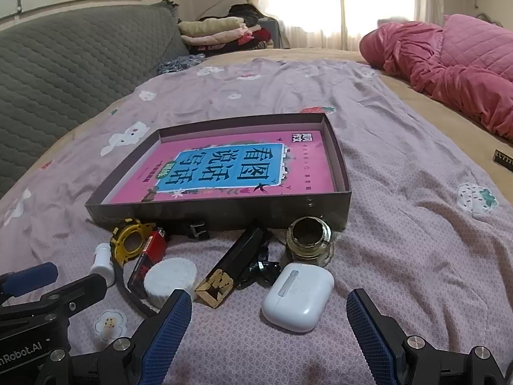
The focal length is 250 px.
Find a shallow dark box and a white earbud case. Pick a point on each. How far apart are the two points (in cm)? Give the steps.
Shallow dark box: at (235, 215), depth: about 22.8 cm
White earbud case: at (298, 301), depth: about 17.0 cm
Gap in the image plane: about 8.2 cm
Depth gap = 22.8 - 17.0 = 5.8 cm
Total distance = sqrt(gap in the image plane^2 + depth gap^2) = sqrt(8.2^2 + 5.8^2) = 10.0 cm
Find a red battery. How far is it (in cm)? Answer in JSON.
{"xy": [151, 253], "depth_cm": 22.0}
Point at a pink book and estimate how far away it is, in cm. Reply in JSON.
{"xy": [231, 170], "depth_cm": 31.0}
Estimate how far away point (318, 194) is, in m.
0.207
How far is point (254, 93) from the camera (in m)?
0.569
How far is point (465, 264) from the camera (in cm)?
18.5
